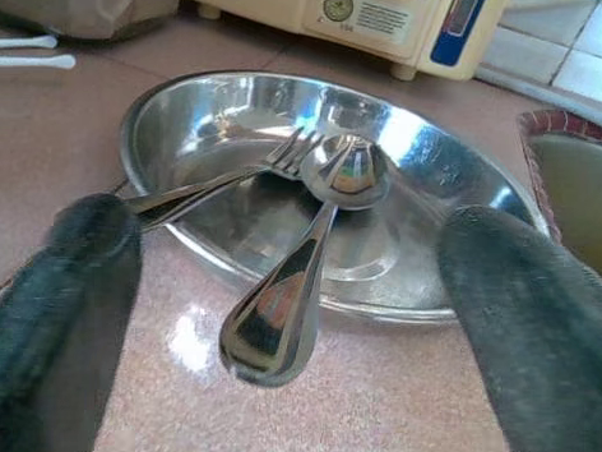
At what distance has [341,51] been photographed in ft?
1.314

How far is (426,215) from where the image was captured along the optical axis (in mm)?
246

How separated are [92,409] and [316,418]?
92 mm

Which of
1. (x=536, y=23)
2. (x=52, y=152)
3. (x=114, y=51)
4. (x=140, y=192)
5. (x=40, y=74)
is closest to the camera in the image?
(x=140, y=192)

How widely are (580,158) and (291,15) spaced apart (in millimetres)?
270

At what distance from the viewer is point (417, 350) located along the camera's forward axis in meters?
0.183

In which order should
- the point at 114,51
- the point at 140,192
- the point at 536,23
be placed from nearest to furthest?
the point at 140,192
the point at 114,51
the point at 536,23

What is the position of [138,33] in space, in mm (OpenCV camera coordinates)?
(-107, -126, 324)

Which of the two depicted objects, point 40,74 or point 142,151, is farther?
point 40,74

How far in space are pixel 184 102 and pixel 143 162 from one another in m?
0.051

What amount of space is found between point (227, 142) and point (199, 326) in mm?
96

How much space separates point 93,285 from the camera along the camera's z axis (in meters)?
0.070

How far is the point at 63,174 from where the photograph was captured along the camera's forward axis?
203mm

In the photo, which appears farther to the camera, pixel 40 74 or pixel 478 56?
pixel 478 56

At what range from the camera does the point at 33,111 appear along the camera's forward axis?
0.231 metres

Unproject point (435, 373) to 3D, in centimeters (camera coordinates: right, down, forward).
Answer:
(4.5, 4.9, 17.7)

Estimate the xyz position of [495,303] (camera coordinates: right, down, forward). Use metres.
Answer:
(0.031, 0.012, 0.084)

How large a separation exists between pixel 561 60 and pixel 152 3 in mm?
380

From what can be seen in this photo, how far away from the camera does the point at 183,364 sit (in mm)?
152

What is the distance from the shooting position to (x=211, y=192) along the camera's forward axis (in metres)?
0.178

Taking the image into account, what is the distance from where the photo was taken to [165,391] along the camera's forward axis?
144mm

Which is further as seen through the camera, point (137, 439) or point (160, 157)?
point (160, 157)

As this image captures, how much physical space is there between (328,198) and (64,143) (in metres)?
0.119
